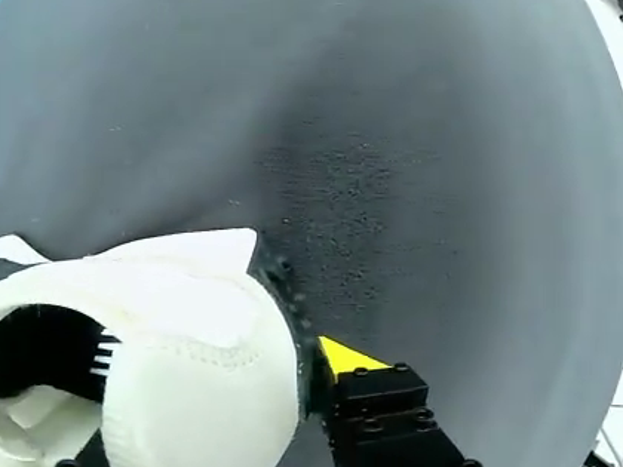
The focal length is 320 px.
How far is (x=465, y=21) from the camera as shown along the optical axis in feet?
0.51

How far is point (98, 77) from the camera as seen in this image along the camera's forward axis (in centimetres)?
13.8

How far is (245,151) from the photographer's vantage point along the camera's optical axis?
0.475ft

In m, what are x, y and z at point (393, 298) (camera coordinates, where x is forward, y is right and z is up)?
(0.150, 0.041, -0.032)

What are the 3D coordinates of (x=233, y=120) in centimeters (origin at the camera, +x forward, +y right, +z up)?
(14.4, -3.8, 5.6)

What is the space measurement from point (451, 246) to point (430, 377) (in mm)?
72

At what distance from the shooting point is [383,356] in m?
0.15

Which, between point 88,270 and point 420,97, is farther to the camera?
point 420,97

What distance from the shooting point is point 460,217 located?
0.500 ft

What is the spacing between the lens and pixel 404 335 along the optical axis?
0.15m

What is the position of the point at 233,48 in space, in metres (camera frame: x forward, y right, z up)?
(0.144, -0.039, 0.100)

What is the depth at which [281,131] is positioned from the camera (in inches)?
5.74

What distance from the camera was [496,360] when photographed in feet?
0.51

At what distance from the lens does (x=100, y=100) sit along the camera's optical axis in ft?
0.45

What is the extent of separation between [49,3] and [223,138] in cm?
21.8

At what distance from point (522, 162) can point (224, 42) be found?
187mm

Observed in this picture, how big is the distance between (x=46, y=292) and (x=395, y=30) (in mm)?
203

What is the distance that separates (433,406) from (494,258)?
0.09m

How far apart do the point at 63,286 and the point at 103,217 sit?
9.0cm

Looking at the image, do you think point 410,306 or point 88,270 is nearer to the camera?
point 88,270
